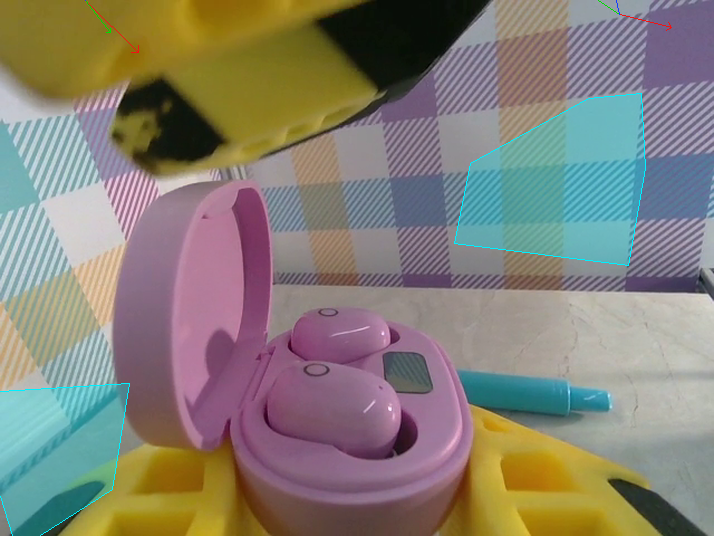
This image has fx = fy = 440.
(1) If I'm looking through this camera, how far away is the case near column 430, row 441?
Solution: Its depth is about 6.3 cm.
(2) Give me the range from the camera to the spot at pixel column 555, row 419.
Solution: Maybe 41.1 cm.
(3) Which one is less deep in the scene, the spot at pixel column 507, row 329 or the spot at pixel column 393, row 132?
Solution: Should be the spot at pixel column 507, row 329.
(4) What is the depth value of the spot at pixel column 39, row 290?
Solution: Around 51.1 cm.
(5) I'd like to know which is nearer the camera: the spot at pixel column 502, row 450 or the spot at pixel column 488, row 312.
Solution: The spot at pixel column 502, row 450.
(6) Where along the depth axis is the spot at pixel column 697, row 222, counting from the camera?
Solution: It's roughly 59.4 cm from the lens.
